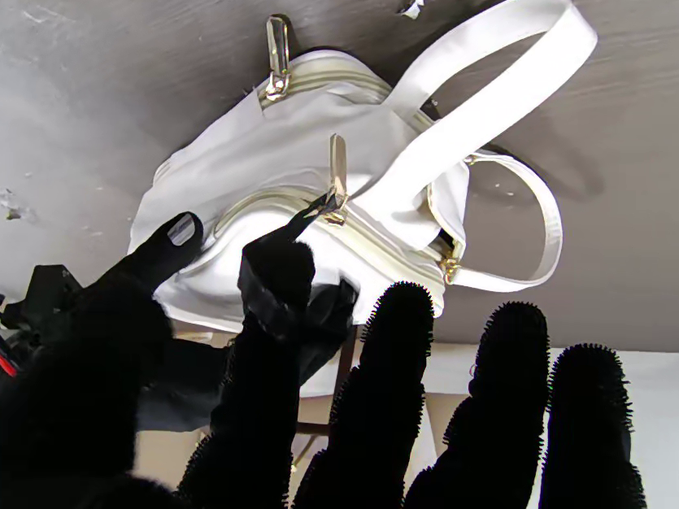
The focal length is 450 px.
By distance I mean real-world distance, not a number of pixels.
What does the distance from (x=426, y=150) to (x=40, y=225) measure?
562 mm

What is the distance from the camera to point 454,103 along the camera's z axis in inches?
9.95

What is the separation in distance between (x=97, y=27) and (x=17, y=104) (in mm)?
136

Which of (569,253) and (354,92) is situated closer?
(354,92)

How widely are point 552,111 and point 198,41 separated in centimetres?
20.0

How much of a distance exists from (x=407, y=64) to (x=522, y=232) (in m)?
0.19

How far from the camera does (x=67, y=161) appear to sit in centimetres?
39.9

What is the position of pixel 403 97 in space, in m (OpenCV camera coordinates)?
(0.033, -0.081, 0.232)

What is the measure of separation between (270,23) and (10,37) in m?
0.18

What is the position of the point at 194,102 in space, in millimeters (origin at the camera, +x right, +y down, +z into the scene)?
(-97, -101, 295)

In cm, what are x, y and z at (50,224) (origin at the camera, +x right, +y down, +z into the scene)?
(-36.5, -3.7, 54.9)

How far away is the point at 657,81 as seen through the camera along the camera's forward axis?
218 millimetres

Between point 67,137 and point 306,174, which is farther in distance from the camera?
point 67,137

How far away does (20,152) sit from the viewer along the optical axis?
39.8 cm

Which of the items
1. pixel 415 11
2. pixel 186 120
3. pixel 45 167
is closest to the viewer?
pixel 415 11

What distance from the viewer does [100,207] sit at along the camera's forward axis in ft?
1.56

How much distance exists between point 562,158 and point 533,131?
3.2 centimetres

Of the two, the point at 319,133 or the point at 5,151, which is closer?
the point at 319,133

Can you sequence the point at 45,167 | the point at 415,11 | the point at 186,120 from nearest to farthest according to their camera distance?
the point at 415,11 < the point at 186,120 < the point at 45,167

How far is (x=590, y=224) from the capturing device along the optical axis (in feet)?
1.11

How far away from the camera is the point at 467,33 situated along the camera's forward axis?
204 millimetres

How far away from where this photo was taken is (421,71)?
0.22 m

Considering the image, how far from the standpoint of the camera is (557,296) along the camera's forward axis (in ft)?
1.52
